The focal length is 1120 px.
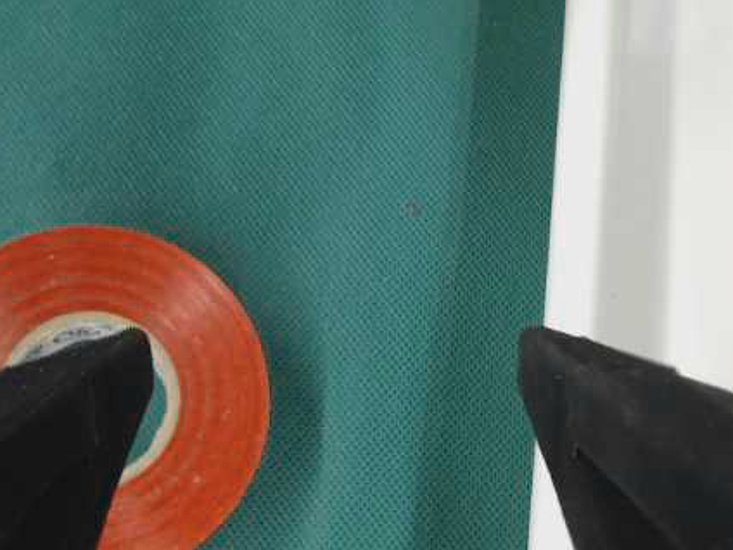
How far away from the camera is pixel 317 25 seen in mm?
274

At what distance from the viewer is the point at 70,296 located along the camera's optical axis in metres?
0.230

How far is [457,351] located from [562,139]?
0.056 meters

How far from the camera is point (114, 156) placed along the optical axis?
0.847 ft

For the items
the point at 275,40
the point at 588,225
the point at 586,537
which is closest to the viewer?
the point at 586,537

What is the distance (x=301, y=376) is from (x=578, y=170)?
76 mm

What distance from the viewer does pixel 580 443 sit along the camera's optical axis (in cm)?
13.0

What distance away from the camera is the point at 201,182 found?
0.853 feet

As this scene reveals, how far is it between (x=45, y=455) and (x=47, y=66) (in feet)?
0.543

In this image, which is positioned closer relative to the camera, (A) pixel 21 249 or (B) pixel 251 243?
(A) pixel 21 249

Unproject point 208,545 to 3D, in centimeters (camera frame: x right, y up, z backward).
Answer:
(-3.4, -5.8, -24.0)

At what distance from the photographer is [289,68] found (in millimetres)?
271

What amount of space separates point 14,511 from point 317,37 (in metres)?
0.186

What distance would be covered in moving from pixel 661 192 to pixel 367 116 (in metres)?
0.073

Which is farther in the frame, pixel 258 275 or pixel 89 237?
pixel 258 275

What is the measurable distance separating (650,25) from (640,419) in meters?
0.197

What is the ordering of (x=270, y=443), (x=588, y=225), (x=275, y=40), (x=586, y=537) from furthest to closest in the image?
(x=275, y=40) → (x=270, y=443) → (x=588, y=225) → (x=586, y=537)

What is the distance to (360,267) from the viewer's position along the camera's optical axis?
26.1 centimetres

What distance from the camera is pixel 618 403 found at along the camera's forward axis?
0.116 m

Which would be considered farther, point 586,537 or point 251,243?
point 251,243

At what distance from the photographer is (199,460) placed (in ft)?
0.744

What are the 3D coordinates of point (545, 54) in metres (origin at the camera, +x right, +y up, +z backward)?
(0.044, 0.055, -0.282)

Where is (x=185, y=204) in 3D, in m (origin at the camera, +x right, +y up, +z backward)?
(-0.042, 0.016, -0.258)
